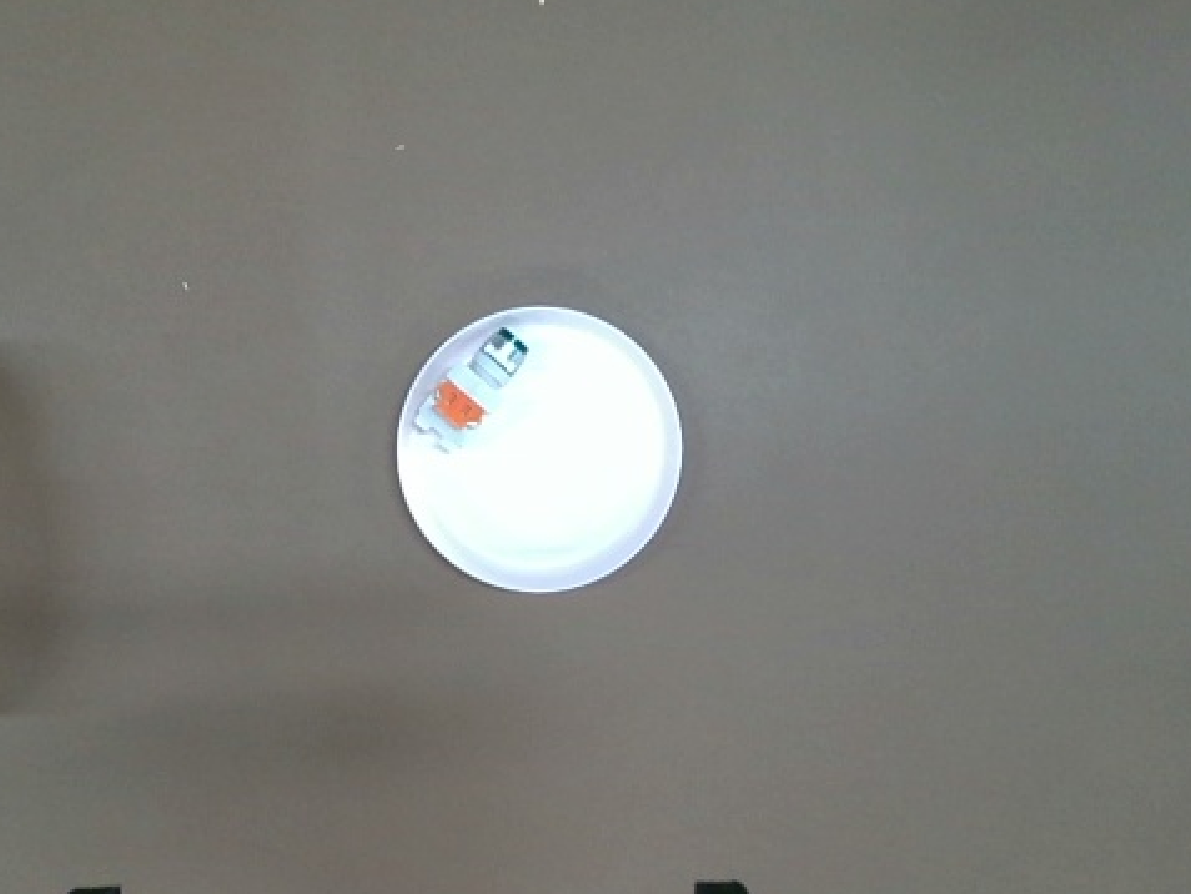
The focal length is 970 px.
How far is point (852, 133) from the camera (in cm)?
61.3
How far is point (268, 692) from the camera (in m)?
0.66
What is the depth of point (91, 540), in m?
0.66
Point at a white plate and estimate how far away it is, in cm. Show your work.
Location: (558, 490)
Edge pixels: (398, 449), (680, 449)
Apparent span = 680 - 398 = 282 px
Actual span ≈ 18.3 cm
Distance = focal length · actual span / apparent span = 970 · 18.3 / 282 = 62.9 cm
